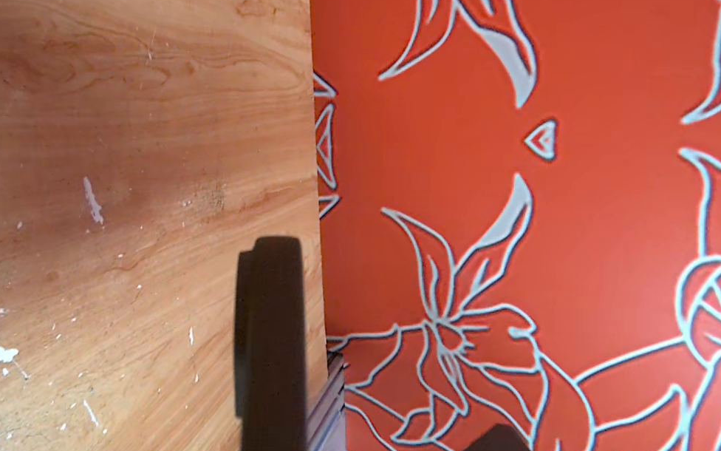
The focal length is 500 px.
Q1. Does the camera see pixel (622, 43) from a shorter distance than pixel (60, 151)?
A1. No.

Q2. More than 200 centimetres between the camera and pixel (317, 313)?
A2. No.

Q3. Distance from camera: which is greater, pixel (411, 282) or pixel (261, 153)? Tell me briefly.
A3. Pixel (411, 282), by depth.

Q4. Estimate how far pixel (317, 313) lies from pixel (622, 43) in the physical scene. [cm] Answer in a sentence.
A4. I get 43.8 centimetres.

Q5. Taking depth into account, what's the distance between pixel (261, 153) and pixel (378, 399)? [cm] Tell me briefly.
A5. Close to 43.6 centimetres.

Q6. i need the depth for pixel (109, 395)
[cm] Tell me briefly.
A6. Looks like 28.2 centimetres.

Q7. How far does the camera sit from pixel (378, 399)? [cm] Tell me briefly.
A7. Looks like 76.3 centimetres.

